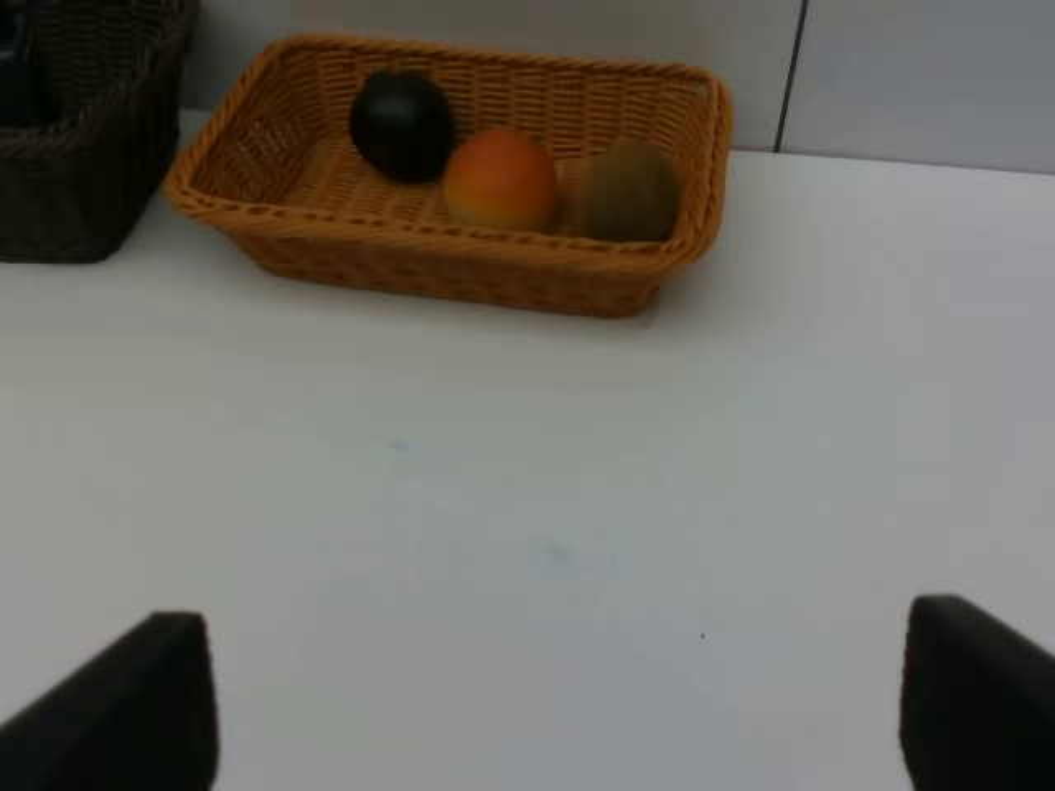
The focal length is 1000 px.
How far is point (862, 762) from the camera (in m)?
0.382
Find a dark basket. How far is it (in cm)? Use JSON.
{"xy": [78, 177], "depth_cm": 54.2}
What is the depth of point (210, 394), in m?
0.517
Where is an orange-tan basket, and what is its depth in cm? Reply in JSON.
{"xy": [272, 172], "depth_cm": 61.9}
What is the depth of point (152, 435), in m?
0.498
